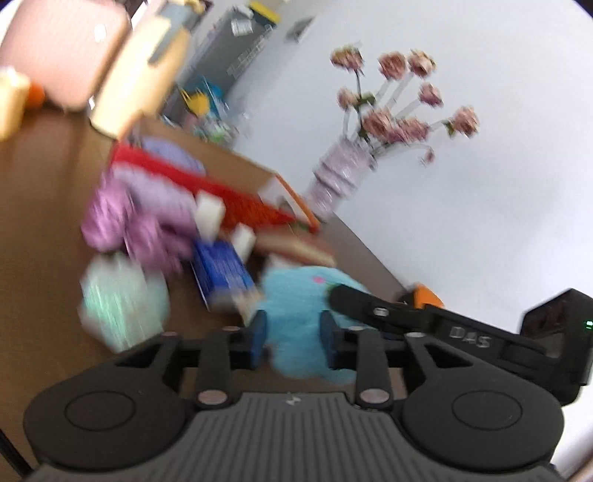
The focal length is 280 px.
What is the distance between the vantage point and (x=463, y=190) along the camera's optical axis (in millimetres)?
691

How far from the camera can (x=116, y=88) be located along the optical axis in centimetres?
37.8

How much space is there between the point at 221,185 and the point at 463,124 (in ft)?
2.076

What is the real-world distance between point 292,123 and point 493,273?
1343 millimetres

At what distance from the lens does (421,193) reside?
80.1 cm

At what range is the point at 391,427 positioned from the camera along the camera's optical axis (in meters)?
0.046

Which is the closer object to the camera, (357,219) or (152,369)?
(152,369)

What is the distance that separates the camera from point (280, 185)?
57.7 cm

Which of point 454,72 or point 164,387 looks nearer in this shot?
point 164,387

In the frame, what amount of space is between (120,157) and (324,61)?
1.650 metres

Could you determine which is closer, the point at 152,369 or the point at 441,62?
the point at 152,369

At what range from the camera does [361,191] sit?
3.250 feet

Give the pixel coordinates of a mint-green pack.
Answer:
(119, 300)

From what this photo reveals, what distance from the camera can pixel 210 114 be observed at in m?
2.225

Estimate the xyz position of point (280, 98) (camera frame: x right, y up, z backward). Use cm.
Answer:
(-10.2, 104.4, -173.6)

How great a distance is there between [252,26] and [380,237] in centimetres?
286.9

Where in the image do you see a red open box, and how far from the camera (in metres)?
(230, 193), 0.346 metres

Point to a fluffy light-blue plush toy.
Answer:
(297, 308)

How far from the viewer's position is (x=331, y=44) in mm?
1442

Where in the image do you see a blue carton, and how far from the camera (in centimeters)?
[222,271], 27.0 centimeters

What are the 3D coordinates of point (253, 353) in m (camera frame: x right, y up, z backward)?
(-0.015, -0.037, -0.092)
